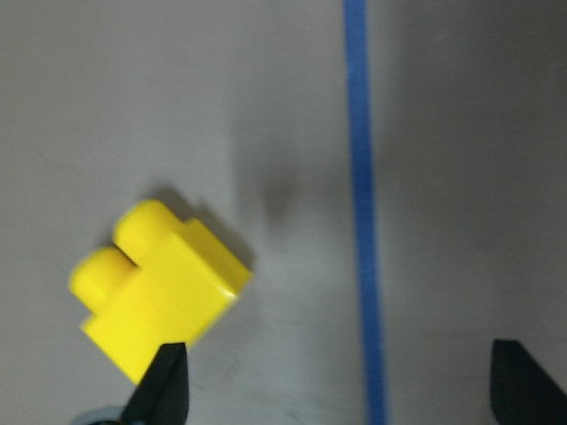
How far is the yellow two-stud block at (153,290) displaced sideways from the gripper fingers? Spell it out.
Eight centimetres to the left
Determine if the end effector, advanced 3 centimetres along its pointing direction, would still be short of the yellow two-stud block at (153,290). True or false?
True
